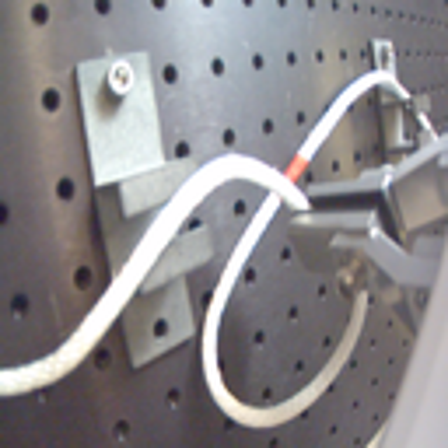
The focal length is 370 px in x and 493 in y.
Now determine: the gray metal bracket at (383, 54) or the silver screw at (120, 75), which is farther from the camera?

the gray metal bracket

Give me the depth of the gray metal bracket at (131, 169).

13.2 centimetres

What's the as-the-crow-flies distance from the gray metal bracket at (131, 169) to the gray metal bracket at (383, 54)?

20.3 centimetres

